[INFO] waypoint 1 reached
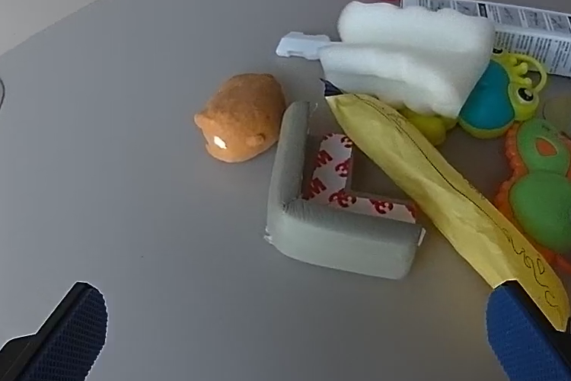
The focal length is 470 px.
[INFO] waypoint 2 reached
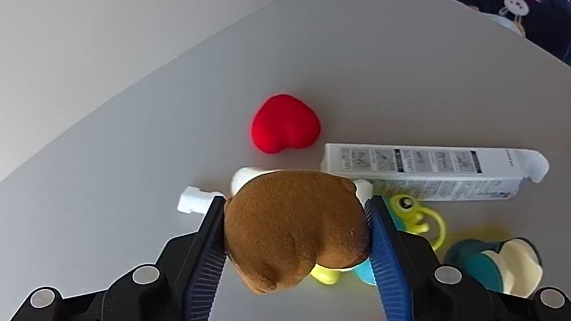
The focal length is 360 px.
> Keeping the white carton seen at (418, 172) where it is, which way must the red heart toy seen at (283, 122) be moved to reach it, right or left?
Right
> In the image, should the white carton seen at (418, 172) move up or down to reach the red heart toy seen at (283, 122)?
Up
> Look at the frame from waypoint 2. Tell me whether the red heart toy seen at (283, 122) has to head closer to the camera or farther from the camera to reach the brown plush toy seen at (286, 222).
Closer
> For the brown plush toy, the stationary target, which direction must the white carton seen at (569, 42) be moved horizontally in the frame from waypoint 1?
Left
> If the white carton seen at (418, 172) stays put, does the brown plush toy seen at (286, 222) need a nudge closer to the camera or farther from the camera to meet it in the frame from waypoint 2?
Farther
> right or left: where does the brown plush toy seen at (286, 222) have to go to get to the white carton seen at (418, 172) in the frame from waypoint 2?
Right
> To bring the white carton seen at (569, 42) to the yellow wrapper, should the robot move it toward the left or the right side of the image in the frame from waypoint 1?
Left
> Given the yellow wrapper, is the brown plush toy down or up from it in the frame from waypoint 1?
Up
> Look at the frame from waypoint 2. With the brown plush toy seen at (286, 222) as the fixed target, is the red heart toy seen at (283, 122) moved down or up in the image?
Down
